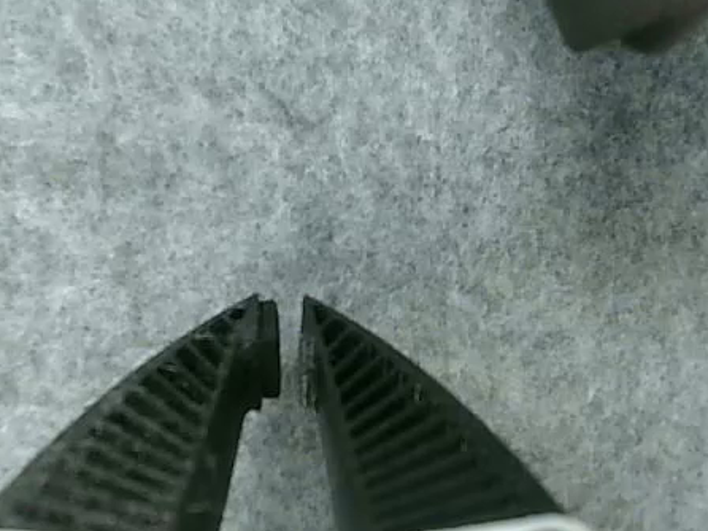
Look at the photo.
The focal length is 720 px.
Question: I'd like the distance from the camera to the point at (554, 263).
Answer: about 5.8 inches

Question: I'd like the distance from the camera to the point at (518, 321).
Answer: about 5.7 inches

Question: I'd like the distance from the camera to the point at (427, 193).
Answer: about 5.6 inches

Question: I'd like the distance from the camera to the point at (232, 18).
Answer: about 5.2 inches

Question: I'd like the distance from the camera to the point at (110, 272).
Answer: about 5.1 inches

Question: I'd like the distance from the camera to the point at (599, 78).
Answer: about 5.8 inches

